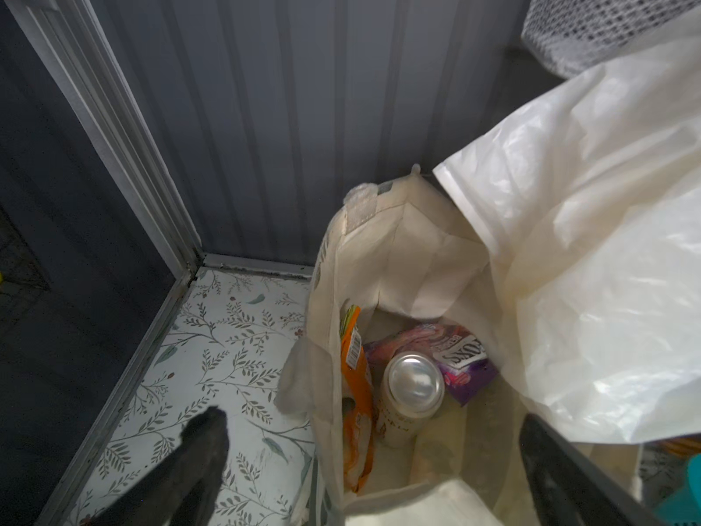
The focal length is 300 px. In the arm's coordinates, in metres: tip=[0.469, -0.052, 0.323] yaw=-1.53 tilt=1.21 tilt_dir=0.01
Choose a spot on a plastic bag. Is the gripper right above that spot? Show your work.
Plastic bag: pixel (685, 234)
Going straight down, the gripper lands at: (345, 517)
Gap right in the picture ≈ 0.114 m
Gap up in the picture ≈ 0.053 m
Picture right, in the arm's axes = (cos(yaw), sin(yaw)) = (cos(-1.53), sin(-1.53)) = (0.041, -0.999)
Picture up, in the arm's axes = (-sin(yaw), cos(yaw)) = (0.999, 0.041)
Move = gap right · picture right + gap up · picture up = 0.114 · (0.041, -0.999) + 0.053 · (0.999, 0.041) = (0.058, -0.112) m
Target = tip + move = (0.469, -0.052) + (0.058, -0.112) = (0.527, -0.164) m
Length of the move = √(0.058² + (-0.112)²) = 0.126 m
Lined up (within 0.02 m)? 0.126 ≥ 0.02, so no
